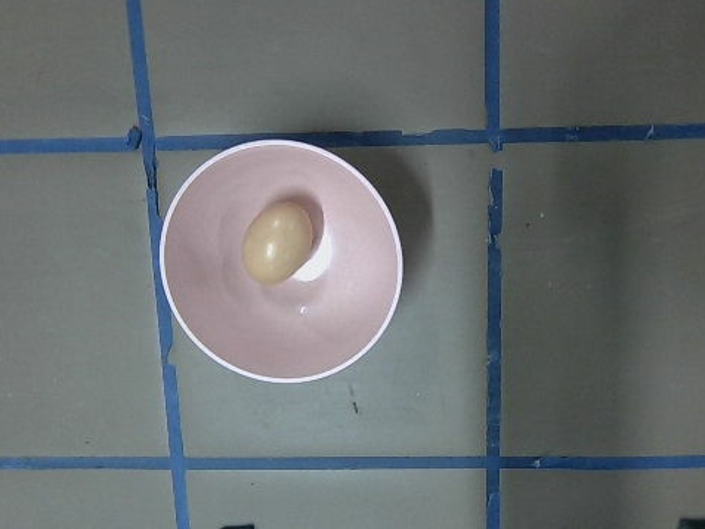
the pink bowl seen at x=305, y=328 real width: 0.151 meters.
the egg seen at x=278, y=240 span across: 0.054 meters.
